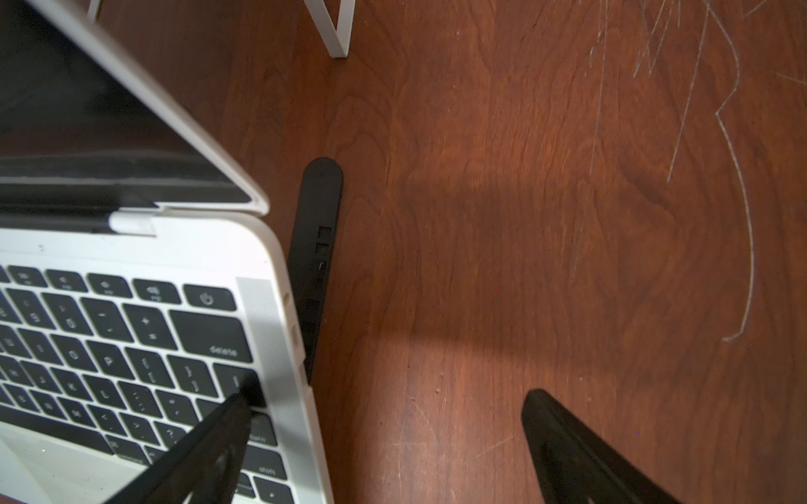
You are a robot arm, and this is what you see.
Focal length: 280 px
To aim at the laptop lid near 119,121, where should the TCP go, across and up or down?
(a) right: 5.3 cm, up: 8.4 cm
(b) left: 5.3 cm, down: 8.4 cm
(c) right: 5.3 cm, down: 8.4 cm
(d) left: 5.3 cm, up: 8.4 cm
Answer:
(d) left: 5.3 cm, up: 8.4 cm
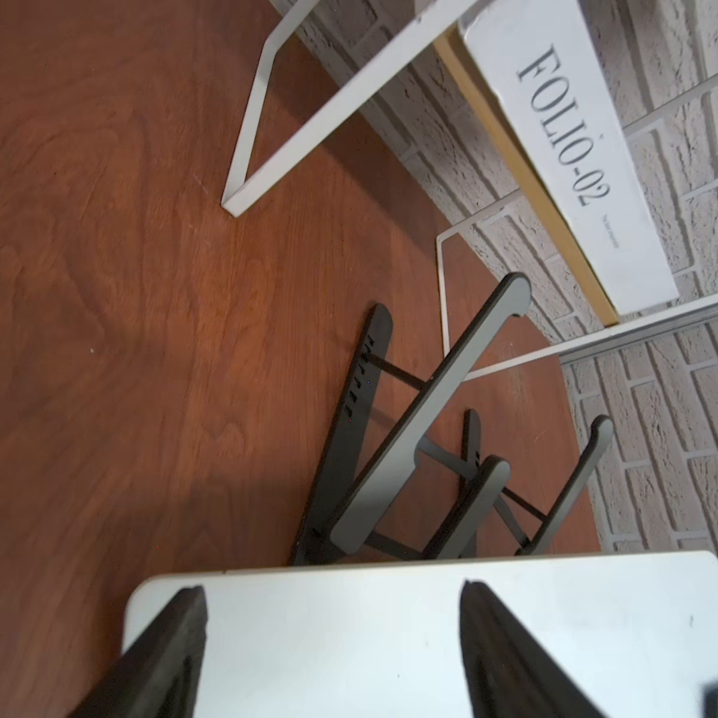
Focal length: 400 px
To aim at the white box near 526,38, where should the TCP go, across and up or down?
(a) left: 8.3 cm, up: 12.9 cm
(b) left: 8.3 cm, down: 12.9 cm
(c) right: 8.3 cm, up: 12.9 cm
(d) right: 8.3 cm, down: 12.9 cm
Answer:
(c) right: 8.3 cm, up: 12.9 cm
